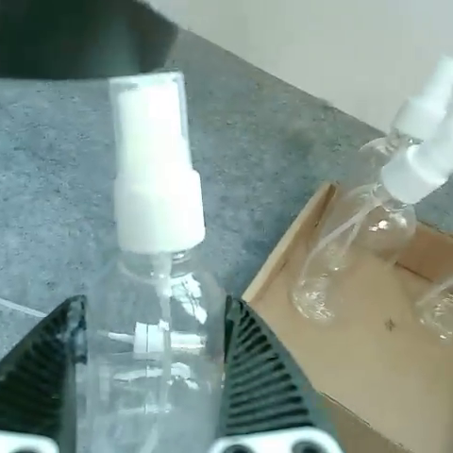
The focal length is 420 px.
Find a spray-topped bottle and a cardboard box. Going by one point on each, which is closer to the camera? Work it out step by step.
Spray-topped bottle: at (368, 221), depth ≈ 22.0 cm
Cardboard box: at (385, 375), depth ≈ 25.2 cm
Depths: 22.0 < 25.2
Answer: spray-topped bottle
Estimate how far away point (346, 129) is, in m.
0.428
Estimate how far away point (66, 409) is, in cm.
8.9
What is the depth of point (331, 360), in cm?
25.4
